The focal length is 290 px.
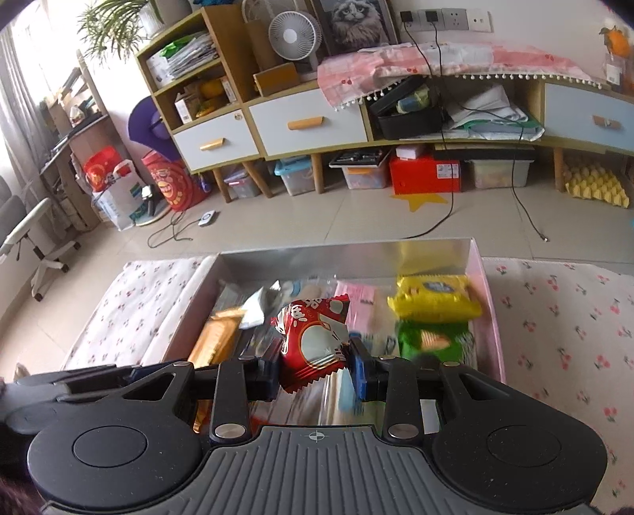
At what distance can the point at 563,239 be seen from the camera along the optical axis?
2.003 feet

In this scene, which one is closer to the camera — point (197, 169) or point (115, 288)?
point (115, 288)

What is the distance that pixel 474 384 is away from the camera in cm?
7.4

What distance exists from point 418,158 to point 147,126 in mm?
1120

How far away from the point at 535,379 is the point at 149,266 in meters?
0.511

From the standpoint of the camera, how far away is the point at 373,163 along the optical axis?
87.1 cm

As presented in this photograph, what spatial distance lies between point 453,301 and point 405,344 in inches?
1.67

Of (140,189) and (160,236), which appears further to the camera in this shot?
(140,189)

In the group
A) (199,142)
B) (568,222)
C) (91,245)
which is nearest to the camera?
(568,222)

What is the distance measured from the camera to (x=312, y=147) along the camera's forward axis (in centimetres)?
91.1

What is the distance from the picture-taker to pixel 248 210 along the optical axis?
3.792 feet

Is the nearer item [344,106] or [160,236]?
[344,106]

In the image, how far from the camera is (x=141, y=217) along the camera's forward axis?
58.92 inches

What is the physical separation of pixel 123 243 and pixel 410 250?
5.508 ft

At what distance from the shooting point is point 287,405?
7.16 inches

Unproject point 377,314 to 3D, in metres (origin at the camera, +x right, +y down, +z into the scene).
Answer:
(0.042, 0.029, 0.205)

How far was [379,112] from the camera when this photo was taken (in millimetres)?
747

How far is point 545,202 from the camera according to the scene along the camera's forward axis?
0.718 meters

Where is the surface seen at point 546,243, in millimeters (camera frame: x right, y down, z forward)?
(621, -81, 627)

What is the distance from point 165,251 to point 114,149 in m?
0.858

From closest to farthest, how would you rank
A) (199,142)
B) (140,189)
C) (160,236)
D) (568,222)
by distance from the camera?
(568,222), (199,142), (160,236), (140,189)

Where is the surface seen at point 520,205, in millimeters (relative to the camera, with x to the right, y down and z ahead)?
(628, -211, 747)
